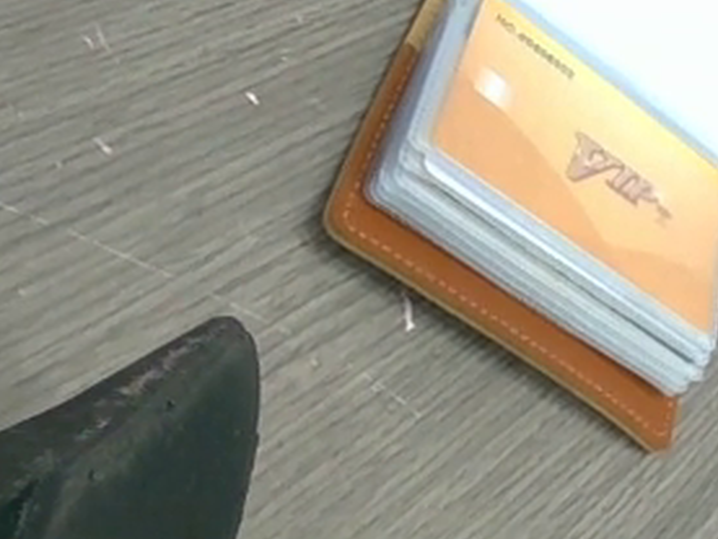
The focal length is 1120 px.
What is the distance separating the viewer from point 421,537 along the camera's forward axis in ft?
0.77

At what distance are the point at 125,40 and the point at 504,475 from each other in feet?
0.40

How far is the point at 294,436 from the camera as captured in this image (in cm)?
22.8

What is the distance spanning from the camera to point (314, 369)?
0.23 metres

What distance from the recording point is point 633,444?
0.27 metres

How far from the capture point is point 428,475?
23.9cm

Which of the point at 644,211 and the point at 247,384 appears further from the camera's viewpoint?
the point at 644,211

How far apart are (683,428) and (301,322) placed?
0.346ft

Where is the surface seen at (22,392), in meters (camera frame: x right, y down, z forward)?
(-0.057, 0.021, 0.207)

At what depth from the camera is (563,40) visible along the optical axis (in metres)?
0.28

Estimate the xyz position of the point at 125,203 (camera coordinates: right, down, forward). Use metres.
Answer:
(-0.043, -0.013, 0.226)

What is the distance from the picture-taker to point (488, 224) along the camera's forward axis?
0.24 metres

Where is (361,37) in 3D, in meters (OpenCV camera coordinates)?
(0.001, -0.054, 0.263)

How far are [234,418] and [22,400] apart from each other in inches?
3.02

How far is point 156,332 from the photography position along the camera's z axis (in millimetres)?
222

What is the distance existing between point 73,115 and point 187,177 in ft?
0.08

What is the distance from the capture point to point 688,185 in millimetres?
280

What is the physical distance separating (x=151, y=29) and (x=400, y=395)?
92 mm
